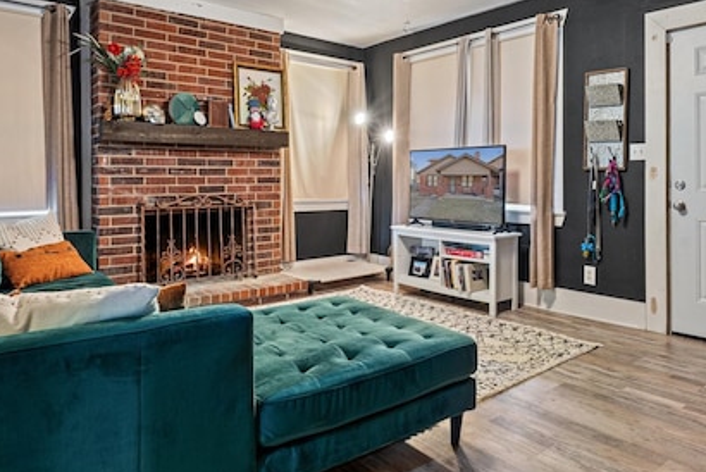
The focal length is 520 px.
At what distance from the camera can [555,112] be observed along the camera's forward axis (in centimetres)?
387

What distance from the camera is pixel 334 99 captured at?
5.68 m

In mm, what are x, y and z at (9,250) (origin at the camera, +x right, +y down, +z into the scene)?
(-1976, 65, 3421)

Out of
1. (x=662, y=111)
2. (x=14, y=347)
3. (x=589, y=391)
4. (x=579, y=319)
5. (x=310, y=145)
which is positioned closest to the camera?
(x=14, y=347)

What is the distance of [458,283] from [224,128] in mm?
2343

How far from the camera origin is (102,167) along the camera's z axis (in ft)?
13.8

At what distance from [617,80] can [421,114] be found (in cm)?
209

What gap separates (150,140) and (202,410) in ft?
10.3

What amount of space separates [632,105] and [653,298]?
1347 mm

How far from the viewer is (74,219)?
14.1 feet

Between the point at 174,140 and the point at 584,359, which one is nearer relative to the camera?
the point at 584,359

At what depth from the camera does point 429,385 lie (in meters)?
1.95

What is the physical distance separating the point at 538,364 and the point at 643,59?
2.20m

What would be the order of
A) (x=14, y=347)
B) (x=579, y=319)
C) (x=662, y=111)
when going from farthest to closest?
(x=579, y=319) → (x=662, y=111) → (x=14, y=347)

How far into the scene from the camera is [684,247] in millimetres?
3199

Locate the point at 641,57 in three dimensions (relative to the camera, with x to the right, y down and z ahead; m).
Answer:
(2.00, -1.24, 3.30)

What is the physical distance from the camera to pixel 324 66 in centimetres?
558

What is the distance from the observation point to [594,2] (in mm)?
3550

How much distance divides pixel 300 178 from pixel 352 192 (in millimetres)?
599

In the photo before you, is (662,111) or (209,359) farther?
(662,111)

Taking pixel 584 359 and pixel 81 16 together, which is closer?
pixel 584 359

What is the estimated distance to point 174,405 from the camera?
1.53 metres

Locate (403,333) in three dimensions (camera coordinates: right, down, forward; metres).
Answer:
(0.21, 0.39, 2.16)
